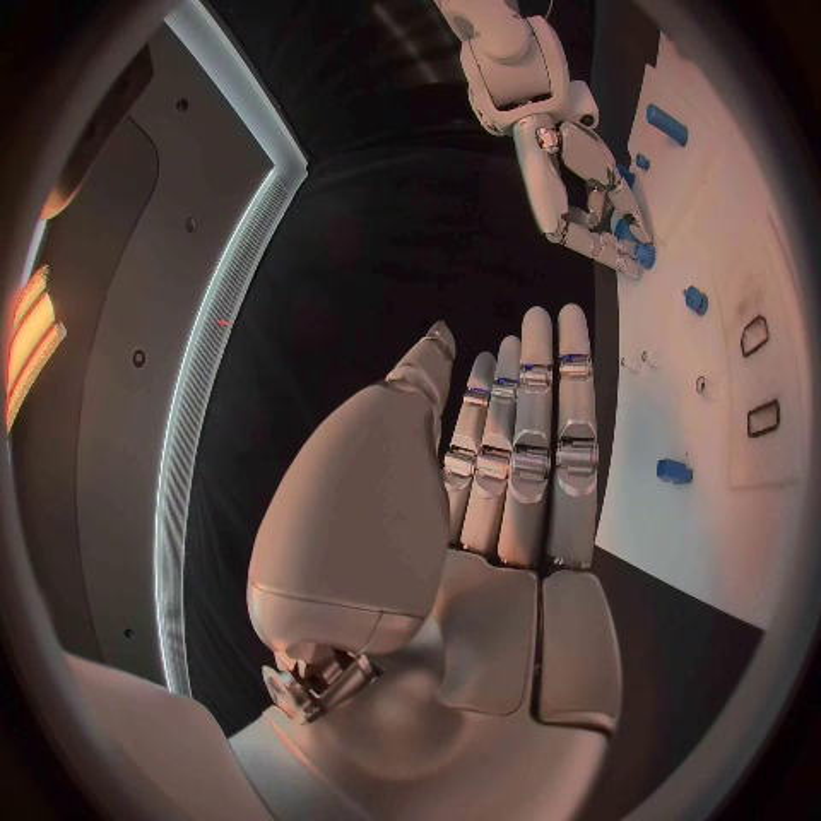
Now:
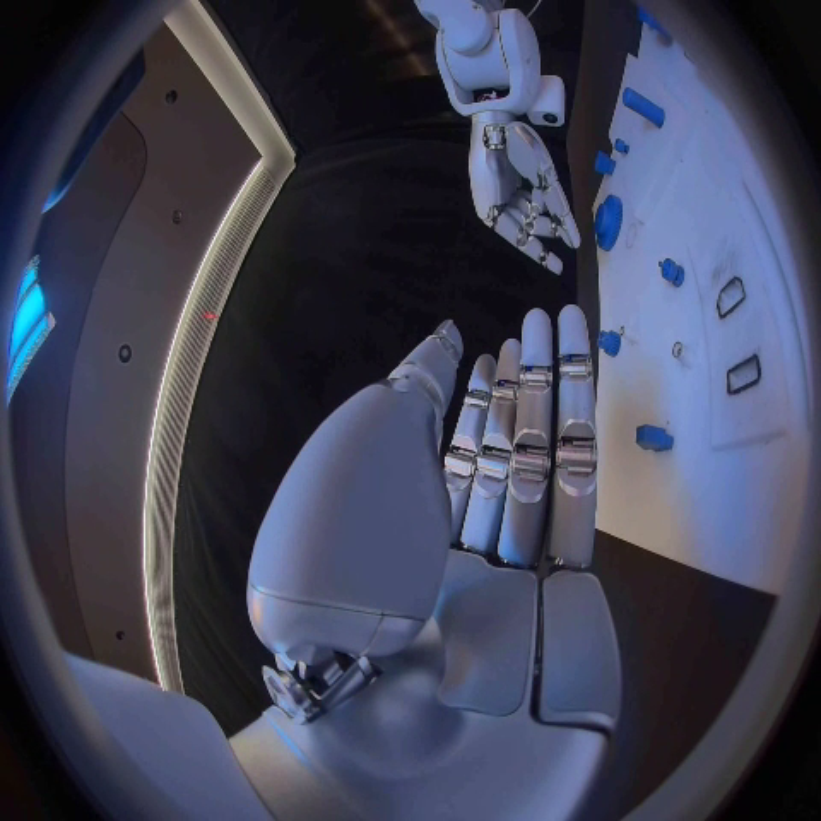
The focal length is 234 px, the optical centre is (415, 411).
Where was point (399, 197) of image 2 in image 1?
[412, 205]
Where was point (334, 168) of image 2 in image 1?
[346, 175]
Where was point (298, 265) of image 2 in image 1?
[311, 274]
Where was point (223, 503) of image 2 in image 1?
[235, 509]
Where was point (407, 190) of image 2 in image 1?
[420, 198]
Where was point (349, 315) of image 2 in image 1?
[363, 325]
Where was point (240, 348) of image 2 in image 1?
[253, 355]
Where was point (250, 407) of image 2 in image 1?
[263, 415]
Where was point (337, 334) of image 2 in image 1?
[351, 344]
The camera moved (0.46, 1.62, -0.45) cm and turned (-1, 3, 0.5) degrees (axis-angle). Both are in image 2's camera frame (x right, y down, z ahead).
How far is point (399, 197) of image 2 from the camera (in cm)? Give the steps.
Match in image 1: (412, 205)
Lens distortion: too large to triangulate
Depth by eye ≈ 85.0 cm
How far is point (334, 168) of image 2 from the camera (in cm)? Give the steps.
Match in image 1: (346, 175)
Lens distortion: too large to triangulate
Depth by eye ≈ 108.9 cm
